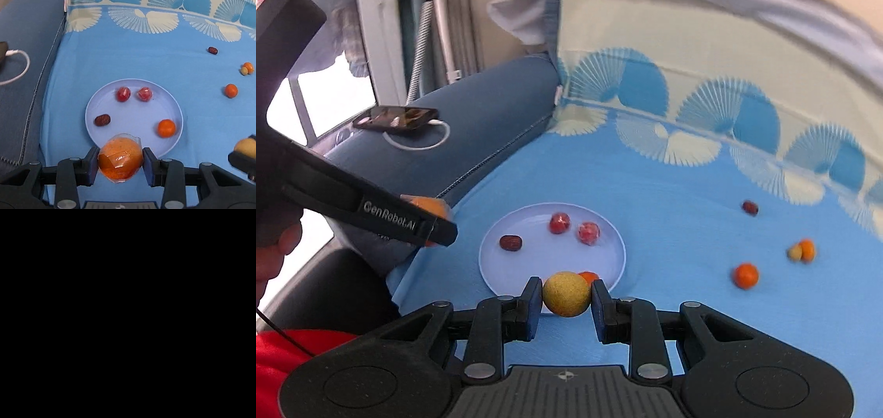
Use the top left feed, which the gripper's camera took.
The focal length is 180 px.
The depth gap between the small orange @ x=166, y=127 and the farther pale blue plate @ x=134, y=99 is 6.2 centimetres.
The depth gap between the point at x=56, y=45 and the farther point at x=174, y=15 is 15.9 centimetres.
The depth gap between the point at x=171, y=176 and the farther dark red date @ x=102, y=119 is 27.9 centimetres.
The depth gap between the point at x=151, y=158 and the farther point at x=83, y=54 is 39.5 centimetres.
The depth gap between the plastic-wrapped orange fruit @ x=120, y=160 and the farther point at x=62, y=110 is 26.1 centimetres.
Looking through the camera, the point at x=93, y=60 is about 49.6 centimetres away.
